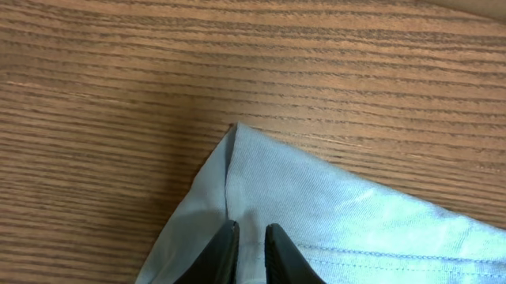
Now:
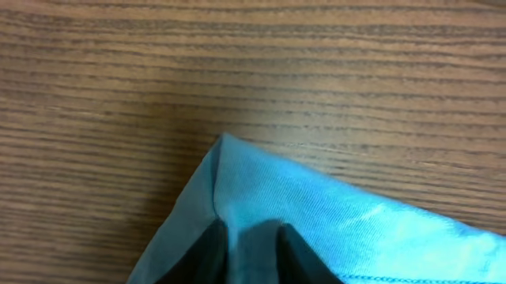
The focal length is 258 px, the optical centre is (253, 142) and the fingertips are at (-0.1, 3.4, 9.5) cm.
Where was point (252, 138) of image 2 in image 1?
[261, 128]
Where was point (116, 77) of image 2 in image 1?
[140, 69]
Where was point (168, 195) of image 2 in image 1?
[186, 176]
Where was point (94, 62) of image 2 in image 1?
[120, 55]
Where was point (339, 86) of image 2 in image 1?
[340, 83]
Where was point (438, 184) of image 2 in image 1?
[423, 174]
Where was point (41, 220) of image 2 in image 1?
[73, 195]
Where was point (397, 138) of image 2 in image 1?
[389, 132]
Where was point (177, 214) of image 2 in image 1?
[193, 193]
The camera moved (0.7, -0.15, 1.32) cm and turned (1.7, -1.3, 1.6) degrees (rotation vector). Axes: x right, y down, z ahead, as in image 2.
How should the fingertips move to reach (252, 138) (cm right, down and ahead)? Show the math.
Same point in image 1: (261, 128)
Lens distortion: small
With the camera's turn undone = (261, 128) rotated by (-1.7, 1.3, -1.6) degrees = (267, 135)
Disparity in x = 267 - 252 = 15 px
Pixels from centre = 267 - 253 = 14 px
Depth = (focal length * move right - pixels from centre * move ahead) / disparity = (258 * 0.7 - 14 * 1.32) / 15 = (180.6 - 18.48) / 15 = 162.12 / 15 = 10.8 cm
Right of the camera = (x - centre x) * depth / focal length = (252 - 253) * 10.8 / 258 = 0.0 cm
Down from the camera = (y - centre y) * depth / focal length = (138 - 142) * 10.8 / 258 = -0.2 cm
Offset = (right, down, depth) - fingertips = (0.0, -0.2, 10.8) - (-0.1, 3.4, 9.5) = (0.1, -3.6, 1.3) cm
Between the fingers? no
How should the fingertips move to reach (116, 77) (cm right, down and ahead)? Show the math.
Same point in image 1: (140, 69)
Lens distortion: small
With the camera's turn undone = (140, 69) rotated by (-1.7, 1.3, -1.6) degrees = (146, 81)
Disparity in x = 146 - 116 = 30 px
Pixels from centre = 146 - 253 = -107 px
Depth = (focal length * move right - pixels from centre * move ahead) / disparity = (258 * 0.7 - (-107) * 1.32) / 30 = (180.6 - (-141.24)) / 30 = 321.84 / 30 = 10.7 cm
Right of the camera = (x - centre x) * depth / focal length = (116 - 253) * 10.7 / 258 = -5.7 cm
Down from the camera = (y - centre y) * depth / focal length = (77 - 142) * 10.7 / 258 = -2.7 cm
Offset = (right, down, depth) - fingertips = (-5.7, -2.7, 10.7) - (-0.1, 3.4, 9.5) = (-5.6, -6.1, 1.2) cm
Between the fingers? no
